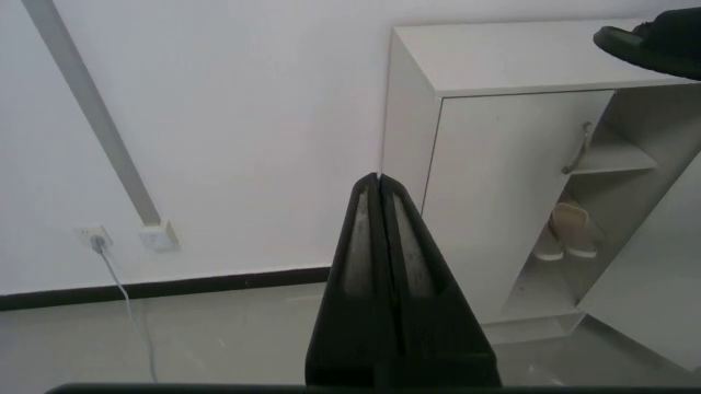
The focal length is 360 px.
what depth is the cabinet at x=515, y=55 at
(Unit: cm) Maybe 51.9 centimetres.
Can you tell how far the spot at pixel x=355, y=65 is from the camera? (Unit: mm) The camera is 682 millimetres from the spot at pixel x=355, y=65.
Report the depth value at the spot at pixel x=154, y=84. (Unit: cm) Depth: 66.2 centimetres.
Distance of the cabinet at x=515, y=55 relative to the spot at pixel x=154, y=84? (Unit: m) That's roughly 0.617 metres.
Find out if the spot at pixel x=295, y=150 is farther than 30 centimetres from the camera Yes
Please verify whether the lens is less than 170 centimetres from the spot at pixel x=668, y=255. Yes
